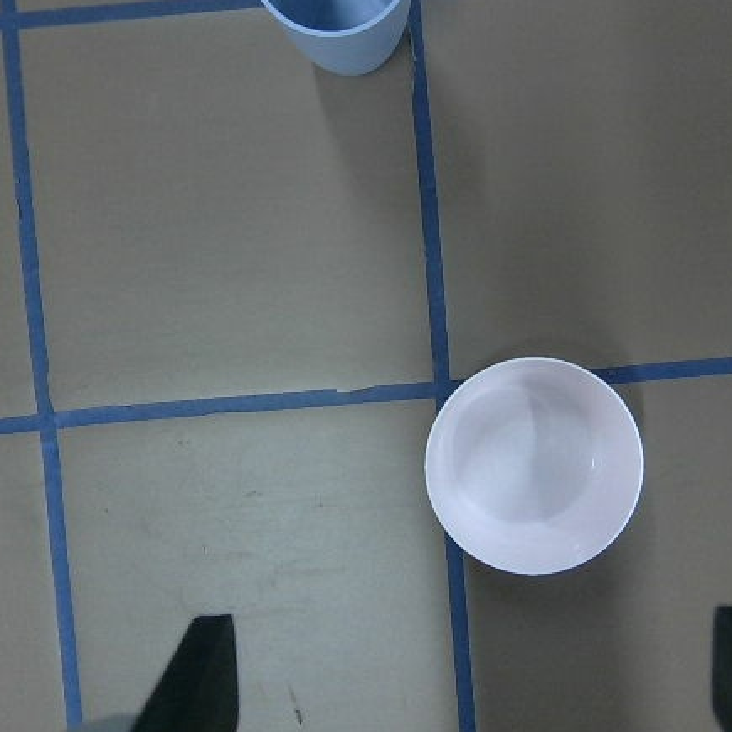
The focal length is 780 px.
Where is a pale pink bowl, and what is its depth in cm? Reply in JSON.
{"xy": [534, 465], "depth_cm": 47.4}
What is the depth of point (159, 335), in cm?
47.8
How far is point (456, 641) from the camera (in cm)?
48.2
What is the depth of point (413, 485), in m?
0.479
